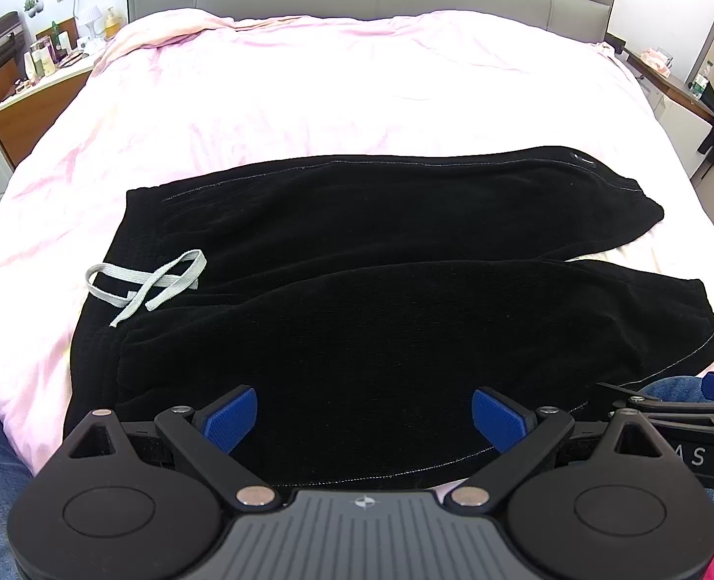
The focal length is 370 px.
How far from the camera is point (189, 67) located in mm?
726

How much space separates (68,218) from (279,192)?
39.0 centimetres

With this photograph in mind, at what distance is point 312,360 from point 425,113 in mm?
566

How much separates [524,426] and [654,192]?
954mm

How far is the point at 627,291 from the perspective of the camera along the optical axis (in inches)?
19.50

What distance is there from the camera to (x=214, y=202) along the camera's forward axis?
50.5 centimetres

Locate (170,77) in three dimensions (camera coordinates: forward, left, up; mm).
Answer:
(706, 467, 537)

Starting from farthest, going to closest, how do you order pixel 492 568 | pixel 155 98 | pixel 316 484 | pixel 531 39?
pixel 531 39, pixel 155 98, pixel 316 484, pixel 492 568

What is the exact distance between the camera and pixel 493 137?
65.6 centimetres

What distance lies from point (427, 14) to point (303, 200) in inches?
36.14

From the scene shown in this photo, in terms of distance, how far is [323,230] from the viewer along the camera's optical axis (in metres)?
0.507

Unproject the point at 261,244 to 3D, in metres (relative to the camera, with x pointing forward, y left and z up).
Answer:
(0.487, 0.131, 0.064)

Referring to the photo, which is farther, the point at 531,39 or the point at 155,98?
the point at 531,39

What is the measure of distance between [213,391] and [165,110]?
0.636 meters

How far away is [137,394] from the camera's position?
0.330m

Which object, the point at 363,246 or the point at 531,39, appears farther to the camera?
the point at 531,39

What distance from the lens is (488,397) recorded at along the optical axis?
0.393 ft

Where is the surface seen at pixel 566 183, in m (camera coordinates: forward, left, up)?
(0.599, -0.405, 0.211)

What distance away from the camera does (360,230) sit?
0.513 metres

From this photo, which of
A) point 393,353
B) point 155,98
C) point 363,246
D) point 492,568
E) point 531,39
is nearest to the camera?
point 492,568

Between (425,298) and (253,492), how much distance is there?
378 millimetres

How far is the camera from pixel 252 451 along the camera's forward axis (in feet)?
1.146

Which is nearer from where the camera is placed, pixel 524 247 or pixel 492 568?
pixel 492 568
